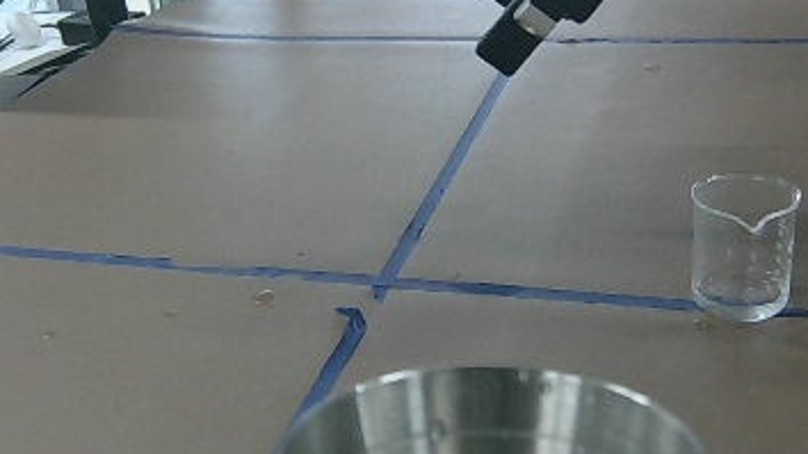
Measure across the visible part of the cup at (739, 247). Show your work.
True size ≈ 4.5 cm
Edge pixels: (692, 247), (793, 247)
Size in pixels = 793 - 692 = 101 px
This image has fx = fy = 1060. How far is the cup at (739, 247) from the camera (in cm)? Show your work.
Distance = focal length · true size / size in pixels = 1060 · 4.5 / 101 = 47.2 cm
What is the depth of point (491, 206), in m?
0.642
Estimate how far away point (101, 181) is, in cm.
72.9
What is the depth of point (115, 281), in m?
0.603
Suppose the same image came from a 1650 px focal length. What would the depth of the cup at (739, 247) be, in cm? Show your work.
Distance = focal length · true size / size in pixels = 1650 · 4.5 / 101 = 73.5 cm
